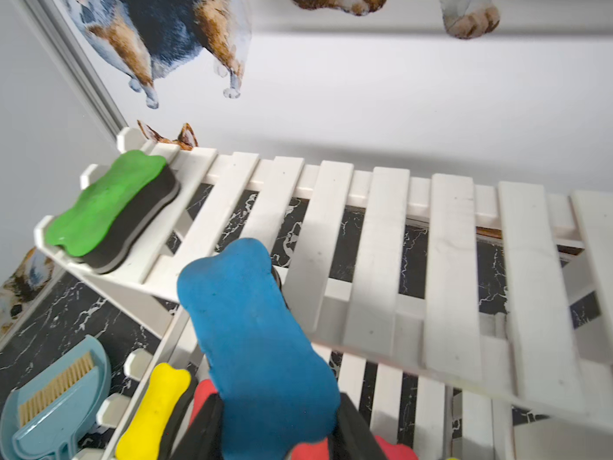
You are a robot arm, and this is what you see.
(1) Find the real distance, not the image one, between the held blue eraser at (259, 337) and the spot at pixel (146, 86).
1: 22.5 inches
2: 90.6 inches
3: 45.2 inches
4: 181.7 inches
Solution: 1: 22.5 inches
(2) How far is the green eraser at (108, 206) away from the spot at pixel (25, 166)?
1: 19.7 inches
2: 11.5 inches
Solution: 1: 19.7 inches
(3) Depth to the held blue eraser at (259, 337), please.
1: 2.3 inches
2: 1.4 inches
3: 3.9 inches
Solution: 3: 3.9 inches
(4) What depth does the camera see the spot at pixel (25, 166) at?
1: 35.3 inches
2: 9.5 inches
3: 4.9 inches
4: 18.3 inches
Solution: 4: 18.3 inches
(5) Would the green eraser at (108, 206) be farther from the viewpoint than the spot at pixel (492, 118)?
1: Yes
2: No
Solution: 2: No
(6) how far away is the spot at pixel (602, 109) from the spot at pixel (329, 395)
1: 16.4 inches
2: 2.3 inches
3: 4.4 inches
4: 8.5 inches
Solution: 1: 16.4 inches
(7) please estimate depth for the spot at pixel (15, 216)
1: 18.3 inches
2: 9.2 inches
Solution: 1: 18.3 inches
